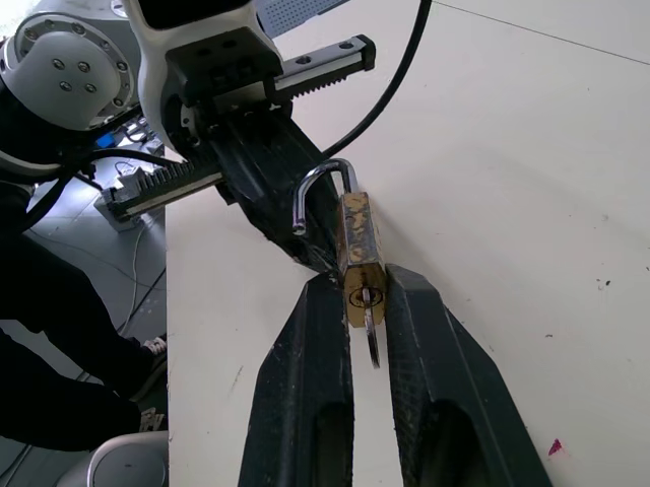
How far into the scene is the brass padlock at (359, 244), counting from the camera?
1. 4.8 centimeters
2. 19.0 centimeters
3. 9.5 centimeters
3. 9.5 centimeters
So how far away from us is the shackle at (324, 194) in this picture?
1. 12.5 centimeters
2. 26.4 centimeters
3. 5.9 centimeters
1. 12.5 centimeters
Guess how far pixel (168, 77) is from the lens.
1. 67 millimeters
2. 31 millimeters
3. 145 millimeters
3. 145 millimeters
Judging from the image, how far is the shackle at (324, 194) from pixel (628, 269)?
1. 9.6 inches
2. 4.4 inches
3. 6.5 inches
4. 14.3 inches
3. 6.5 inches
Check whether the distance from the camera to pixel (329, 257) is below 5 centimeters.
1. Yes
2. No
2. No
